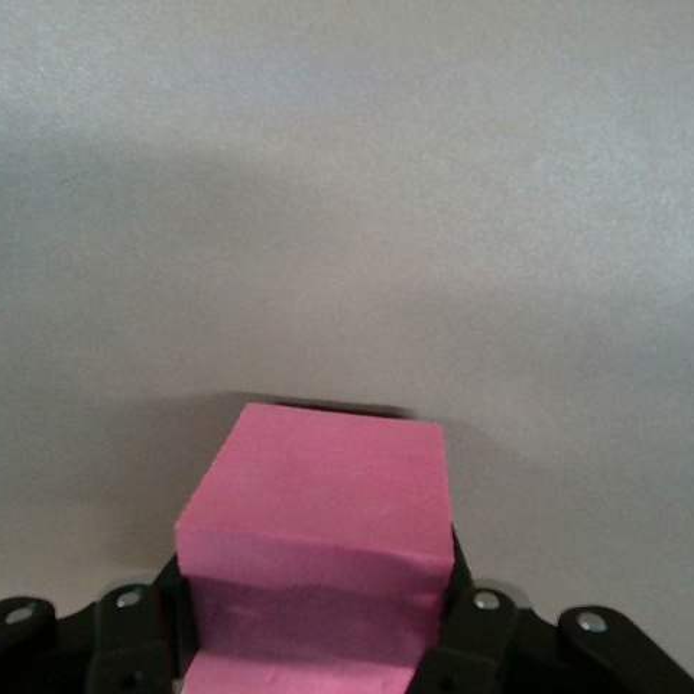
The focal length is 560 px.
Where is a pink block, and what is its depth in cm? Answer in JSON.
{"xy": [315, 527], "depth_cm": 12.2}
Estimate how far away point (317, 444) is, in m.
0.152
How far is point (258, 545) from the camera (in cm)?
11.9
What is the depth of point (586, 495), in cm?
19.0
